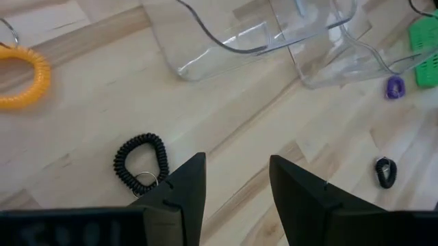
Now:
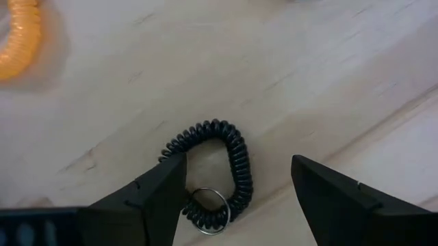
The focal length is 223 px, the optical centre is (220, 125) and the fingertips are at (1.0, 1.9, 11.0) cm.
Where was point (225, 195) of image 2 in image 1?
[155, 176]
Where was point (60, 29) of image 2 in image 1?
[61, 83]
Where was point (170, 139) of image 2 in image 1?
[122, 143]
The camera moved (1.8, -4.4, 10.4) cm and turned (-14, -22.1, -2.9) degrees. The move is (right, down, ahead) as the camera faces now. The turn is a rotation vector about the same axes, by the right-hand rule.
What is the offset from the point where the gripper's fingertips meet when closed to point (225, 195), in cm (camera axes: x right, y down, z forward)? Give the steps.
Match in image 1: (155, 176)
Lens distortion: small
With the camera's turn undone = (155, 176) rotated by (14, 22.1, 2.9) degrees = (243, 118)
Shift in y = 118 - 195 = -77 px
Pixels from centre = 118 - 125 = -7 px
Depth = (focal length * move down - pixels from centre * move ahead) / shift = (223 * (-4.4) - (-7) * 10.4) / (-77) = (-981.2 - (-72.8)) / (-77) = -908.4 / (-77) = 11.8 cm
Right of the camera = (x - centre x) * depth / focal length = (225 - 220) * 11.8 / 223 = 0.3 cm
Down from the camera = (y - centre y) * depth / focal length = (195 - 125) * 11.8 / 223 = 3.7 cm
From the fingertips = (right, down, depth) - fingertips = (0.3, 3.7, 11.8) - (1.0, 1.9, 11.0) = (-0.7, 1.8, 0.8) cm
Between the fingers? no
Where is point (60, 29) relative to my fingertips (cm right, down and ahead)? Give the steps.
Match in image 1: (61, 83)
Lens distortion: small
With the camera's turn undone = (61, 83) rotated by (14, 22.1, 2.9) degrees = (164, 29)
Shift in x = 164 - 60 = 104 px
Pixels from centre = 164 - 220 = -56 px
Depth = (focal length * move right - pixels from centre * move ahead) / shift = (223 * 1.8 - (-56) * 10.4) / 104 = (401.4 - (-582.4)) / 104 = 983.8 / 104 = 9.5 cm
Right of the camera: about -6.9 cm
Down from the camera: about -4.2 cm
From the fingertips = (right, down, depth) - fingertips = (-6.9, -4.2, 9.5) - (1.0, 1.9, 11.0) = (-7.9, -6.1, -1.5) cm
Between the fingers? no
